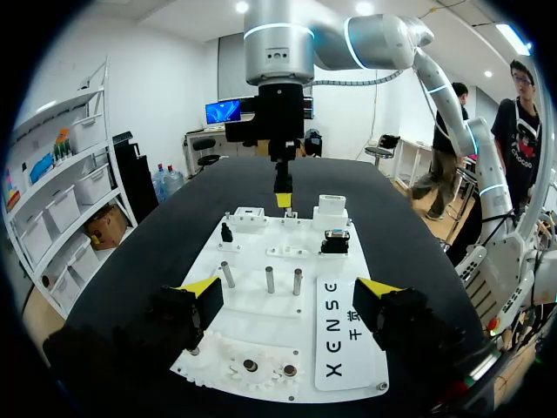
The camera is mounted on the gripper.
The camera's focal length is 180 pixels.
Compared with pixel [394, 131], is pixel [244, 141] farther from the camera? Answer yes or no. no
Which object, pixel [205, 85] or pixel [174, 133], has more distance to the camera? pixel [205, 85]
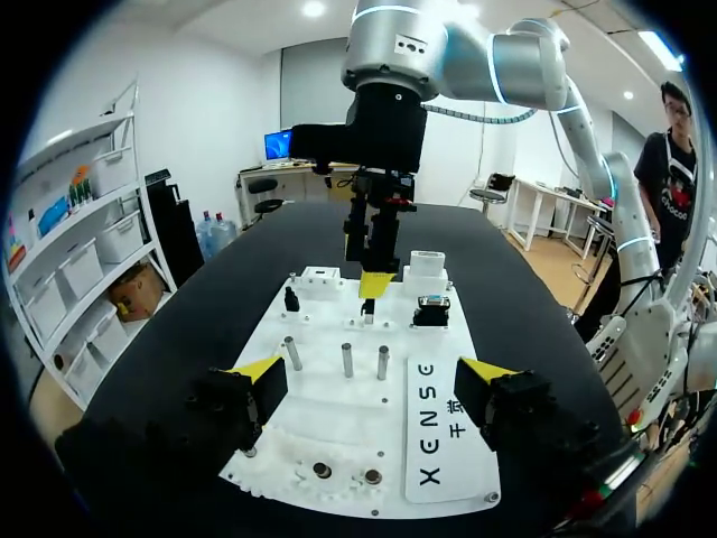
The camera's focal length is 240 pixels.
Compared with pixel [537, 231], is pixel [238, 348] farther from the camera? Answer yes or no. no
Which object, pixel [422, 183] or pixel [231, 181], has more distance to the camera? pixel [422, 183]
